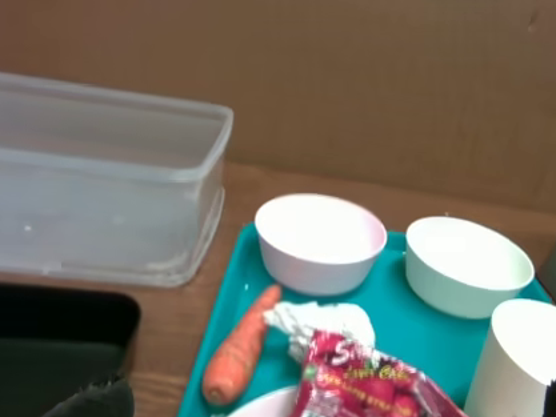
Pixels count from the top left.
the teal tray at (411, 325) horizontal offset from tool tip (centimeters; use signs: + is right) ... 6.1
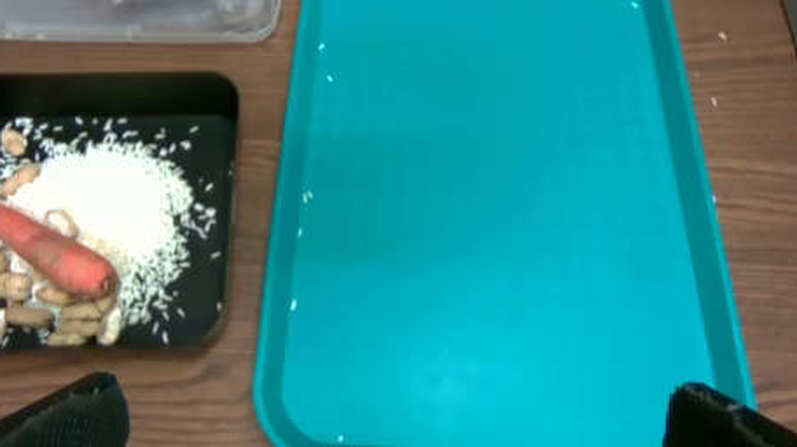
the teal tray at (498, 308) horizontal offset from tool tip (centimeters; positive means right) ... 6.6
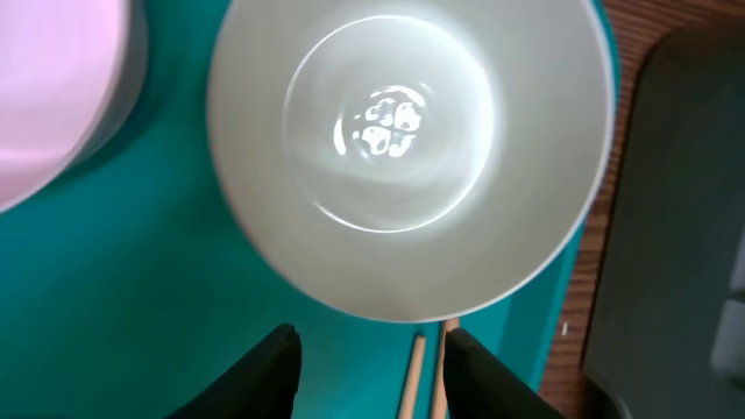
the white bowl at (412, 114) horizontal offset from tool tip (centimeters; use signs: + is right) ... 1.5
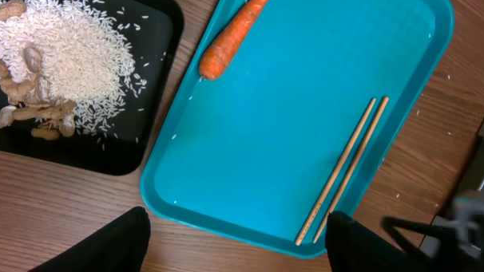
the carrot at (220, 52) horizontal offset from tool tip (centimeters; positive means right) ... -1.9
